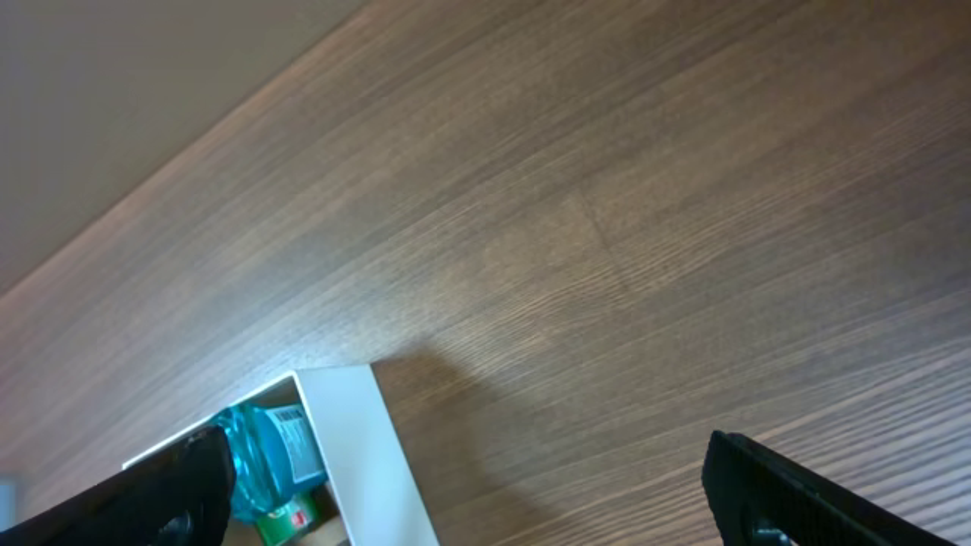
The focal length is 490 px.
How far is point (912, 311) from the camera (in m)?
0.315
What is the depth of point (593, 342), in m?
0.379
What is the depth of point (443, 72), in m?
0.455
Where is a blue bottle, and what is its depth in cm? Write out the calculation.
Pixel: (278, 463)
Edges: (262, 408), (281, 506)
Span in pixels = sqrt((281 - 262)**2 + (506 - 408)**2) = 100 px
Physical span ~ 6.8 cm
Distance = focal length * physical span / span in pixels = 490 * 6.8 / 100 = 33.3 cm
